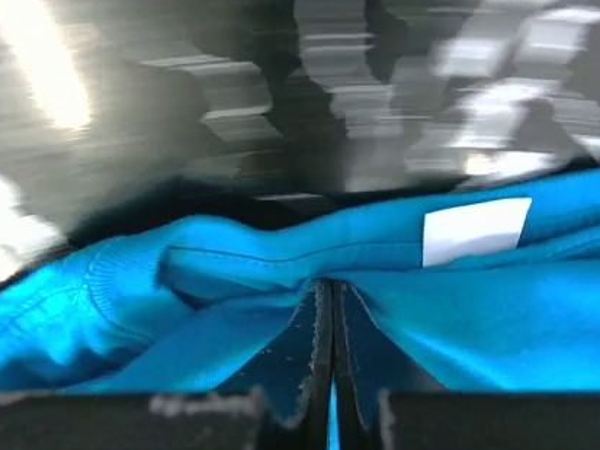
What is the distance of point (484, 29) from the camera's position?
0.101 m

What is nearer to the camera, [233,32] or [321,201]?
[233,32]

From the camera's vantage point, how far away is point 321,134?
0.115 metres

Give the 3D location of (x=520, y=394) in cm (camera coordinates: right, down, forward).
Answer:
(1.4, 1.0, 3.4)

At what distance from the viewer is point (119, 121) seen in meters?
0.107

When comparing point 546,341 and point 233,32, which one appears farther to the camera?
point 546,341

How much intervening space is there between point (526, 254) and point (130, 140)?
0.096 metres

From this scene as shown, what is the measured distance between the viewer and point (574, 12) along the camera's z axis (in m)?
0.100

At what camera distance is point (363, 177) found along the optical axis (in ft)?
0.409

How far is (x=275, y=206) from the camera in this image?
0.128 meters

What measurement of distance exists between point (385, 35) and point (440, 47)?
0.036 feet

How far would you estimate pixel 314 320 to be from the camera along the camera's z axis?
4.49 inches

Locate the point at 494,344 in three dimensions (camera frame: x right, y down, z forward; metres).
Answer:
(0.049, 0.030, 0.139)

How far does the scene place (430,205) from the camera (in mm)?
130

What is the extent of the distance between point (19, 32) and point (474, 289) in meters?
0.109

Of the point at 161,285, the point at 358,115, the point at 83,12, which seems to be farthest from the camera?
the point at 161,285

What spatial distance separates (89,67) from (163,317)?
0.206 ft

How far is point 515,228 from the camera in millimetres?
135

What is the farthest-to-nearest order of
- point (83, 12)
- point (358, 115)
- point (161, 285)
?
point (161, 285), point (358, 115), point (83, 12)

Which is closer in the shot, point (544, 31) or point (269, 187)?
point (544, 31)

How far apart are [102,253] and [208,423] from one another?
0.100m

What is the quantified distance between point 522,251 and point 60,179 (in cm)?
10.7

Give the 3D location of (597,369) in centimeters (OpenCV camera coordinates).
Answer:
(7.6, 3.7, 14.0)
